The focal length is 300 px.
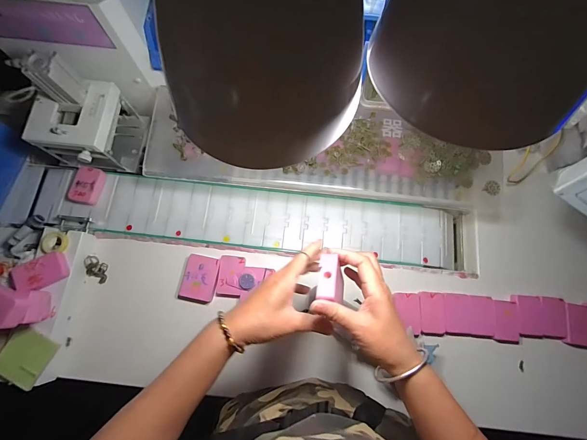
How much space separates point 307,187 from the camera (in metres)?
0.617

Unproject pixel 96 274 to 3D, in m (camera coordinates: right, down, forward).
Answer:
(-0.362, 0.100, 0.560)

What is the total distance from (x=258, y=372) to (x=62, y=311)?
0.357 metres

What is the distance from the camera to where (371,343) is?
1.042 feet

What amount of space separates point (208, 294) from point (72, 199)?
12.67 inches

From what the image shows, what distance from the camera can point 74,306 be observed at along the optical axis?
21.61 inches

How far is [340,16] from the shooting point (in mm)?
159

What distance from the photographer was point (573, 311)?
549mm

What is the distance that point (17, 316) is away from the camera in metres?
0.437

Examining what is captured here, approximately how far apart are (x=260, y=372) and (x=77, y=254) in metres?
0.389

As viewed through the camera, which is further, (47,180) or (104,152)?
(47,180)

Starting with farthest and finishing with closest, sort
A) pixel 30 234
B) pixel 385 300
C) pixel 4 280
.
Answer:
1. pixel 30 234
2. pixel 4 280
3. pixel 385 300

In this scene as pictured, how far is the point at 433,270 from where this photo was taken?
0.584m

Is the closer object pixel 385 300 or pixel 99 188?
pixel 385 300

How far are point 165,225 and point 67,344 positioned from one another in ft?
0.871

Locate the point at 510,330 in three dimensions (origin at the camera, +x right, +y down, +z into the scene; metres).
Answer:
(0.388, 0.198, 0.545)

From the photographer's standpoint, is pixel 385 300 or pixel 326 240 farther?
pixel 326 240

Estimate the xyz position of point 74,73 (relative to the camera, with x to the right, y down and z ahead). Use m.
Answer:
(-0.379, -0.255, 0.528)

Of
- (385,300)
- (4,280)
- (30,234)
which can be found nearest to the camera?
(385,300)

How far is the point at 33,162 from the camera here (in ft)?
2.068

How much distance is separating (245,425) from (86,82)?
622 mm

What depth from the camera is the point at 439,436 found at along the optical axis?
301 mm

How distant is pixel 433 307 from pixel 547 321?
20.7cm
